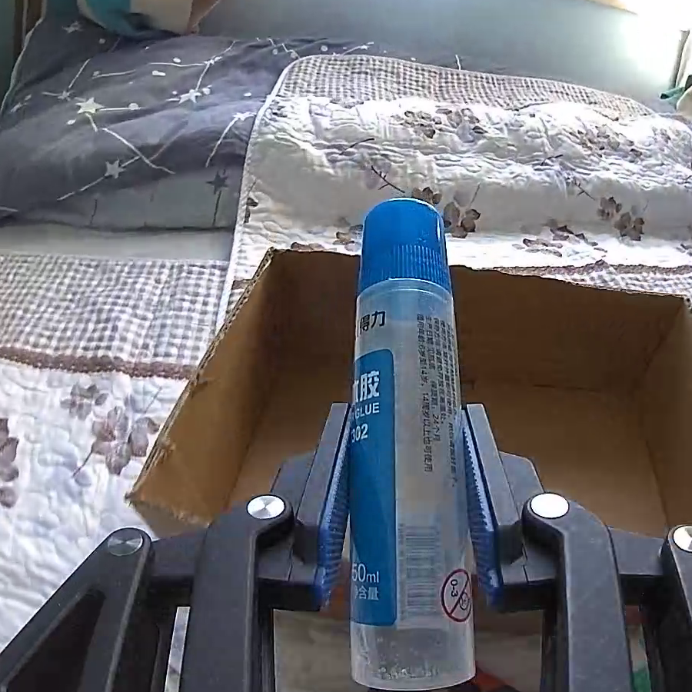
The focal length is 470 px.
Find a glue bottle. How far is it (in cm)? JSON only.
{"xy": [410, 592], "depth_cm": 8.5}
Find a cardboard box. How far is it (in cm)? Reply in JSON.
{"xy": [607, 387], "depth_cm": 40.1}
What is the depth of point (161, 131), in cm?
58.1
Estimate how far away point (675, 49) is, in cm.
109.5
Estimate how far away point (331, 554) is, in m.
0.075
